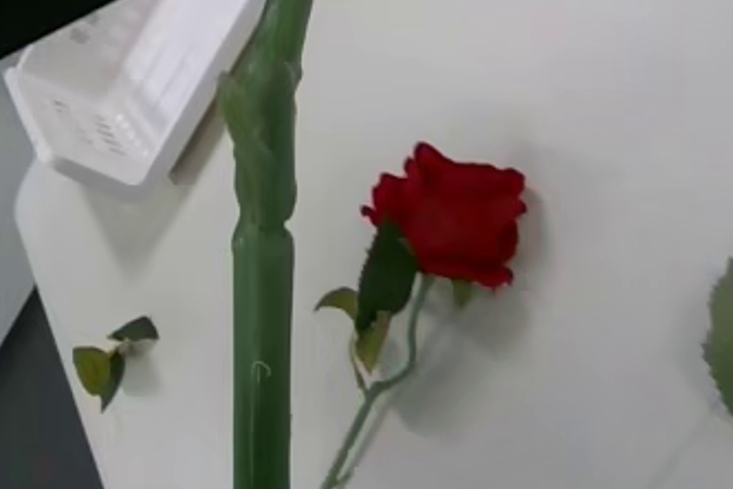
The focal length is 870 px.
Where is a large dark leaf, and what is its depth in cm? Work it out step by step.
Pixel: (390, 274)
Opposite edges: (373, 322), (402, 234)
Size in pixels = √((402 - 373)² + (322 - 234)²) = 93 px
Actual size ≈ 4.8 cm
Depth = focal length × actual size / size in pixels = 870 × 4.8 / 93 = 44.9 cm
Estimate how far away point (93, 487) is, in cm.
214.2
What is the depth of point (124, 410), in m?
0.725
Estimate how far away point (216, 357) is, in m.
0.649
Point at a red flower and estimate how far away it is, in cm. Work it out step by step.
Pixel: (445, 216)
Opposite edges: (372, 194), (518, 235)
Size in pixels = √((518 - 372)² + (235 - 194)²) = 152 px
Actual size ≈ 7.9 cm
Depth = focal length × actual size / size in pixels = 870 × 7.9 / 152 = 45.2 cm
